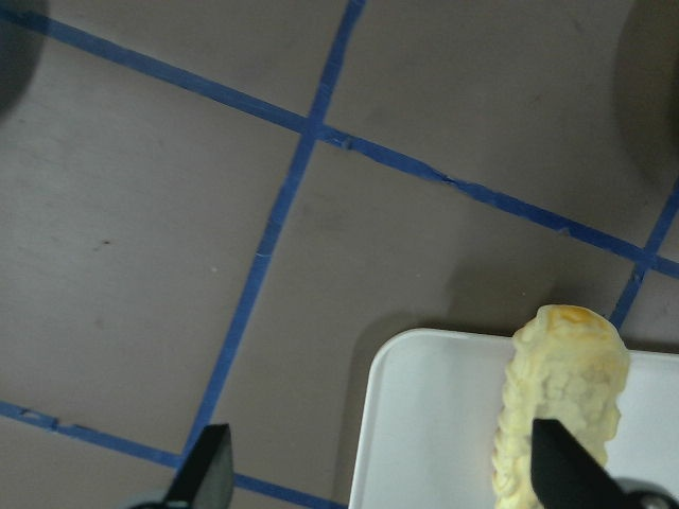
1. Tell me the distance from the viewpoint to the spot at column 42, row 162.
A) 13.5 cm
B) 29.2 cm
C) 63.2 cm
B)
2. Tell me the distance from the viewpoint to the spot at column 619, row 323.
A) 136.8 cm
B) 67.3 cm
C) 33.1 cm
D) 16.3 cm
C)
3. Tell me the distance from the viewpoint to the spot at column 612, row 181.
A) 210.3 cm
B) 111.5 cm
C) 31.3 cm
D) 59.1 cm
C)
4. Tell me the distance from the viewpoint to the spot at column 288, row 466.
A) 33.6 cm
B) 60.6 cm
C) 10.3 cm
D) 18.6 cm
A)
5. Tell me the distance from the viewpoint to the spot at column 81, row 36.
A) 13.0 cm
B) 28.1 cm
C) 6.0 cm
B)
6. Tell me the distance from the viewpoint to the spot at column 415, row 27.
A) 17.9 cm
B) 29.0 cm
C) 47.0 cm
B)
